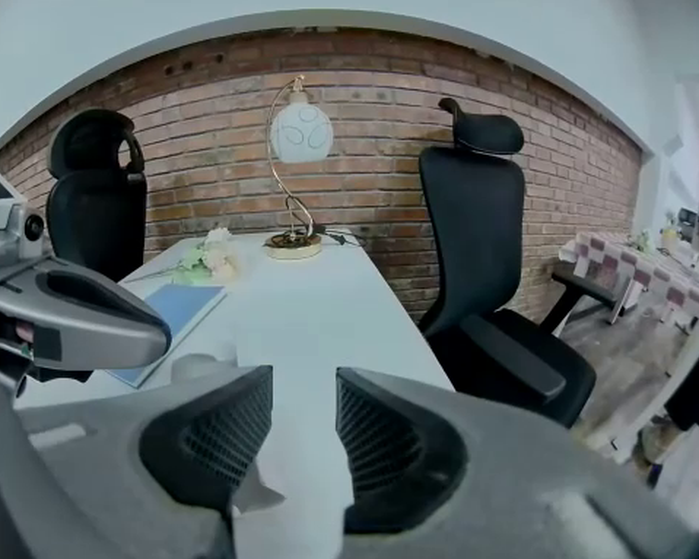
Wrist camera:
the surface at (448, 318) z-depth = 0.634 metres
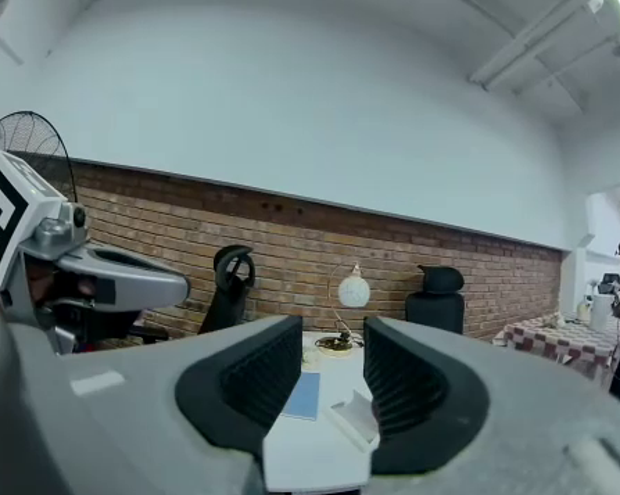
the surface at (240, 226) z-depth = 1.068 metres
